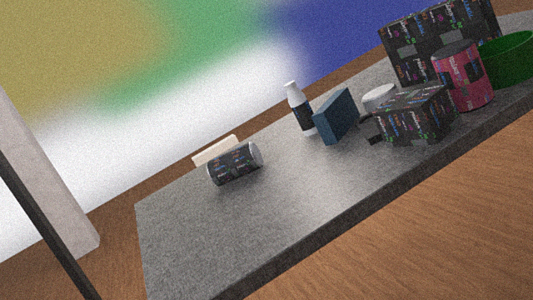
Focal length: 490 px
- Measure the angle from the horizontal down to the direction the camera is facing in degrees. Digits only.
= 14
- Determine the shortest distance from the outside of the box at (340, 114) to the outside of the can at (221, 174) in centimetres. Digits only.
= 16
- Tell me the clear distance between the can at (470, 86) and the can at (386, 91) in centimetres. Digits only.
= 20
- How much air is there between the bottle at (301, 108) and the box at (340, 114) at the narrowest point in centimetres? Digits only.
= 7
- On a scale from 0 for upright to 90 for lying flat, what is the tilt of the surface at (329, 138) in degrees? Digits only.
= 0
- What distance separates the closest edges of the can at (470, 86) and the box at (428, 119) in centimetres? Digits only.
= 3
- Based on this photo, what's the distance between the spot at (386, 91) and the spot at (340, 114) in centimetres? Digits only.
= 12
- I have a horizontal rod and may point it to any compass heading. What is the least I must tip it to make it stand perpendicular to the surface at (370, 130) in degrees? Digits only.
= 90
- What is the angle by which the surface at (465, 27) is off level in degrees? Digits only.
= 90
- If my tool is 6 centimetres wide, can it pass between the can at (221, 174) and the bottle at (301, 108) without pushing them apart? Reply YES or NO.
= YES
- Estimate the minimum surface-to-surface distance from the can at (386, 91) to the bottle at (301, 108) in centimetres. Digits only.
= 12
